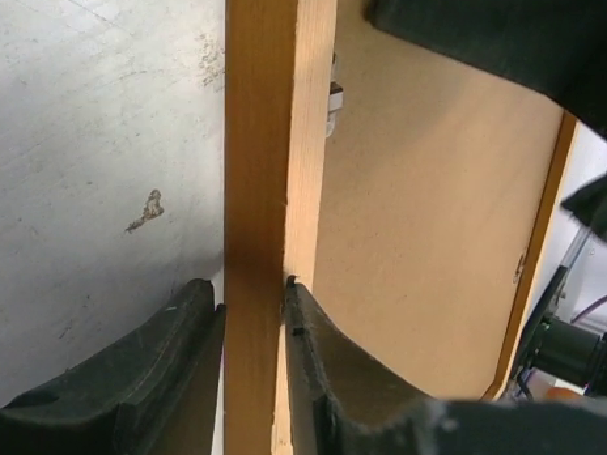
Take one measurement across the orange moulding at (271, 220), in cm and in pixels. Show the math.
Physical size: about 2.4 cm
Endpoints: (226, 220), (319, 221)
Size in pixels = sqrt((319 - 226)^2 + (221 - 220)^2) = 93 px
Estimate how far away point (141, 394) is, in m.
0.076
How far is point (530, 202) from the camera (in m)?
0.392
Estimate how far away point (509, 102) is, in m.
0.285
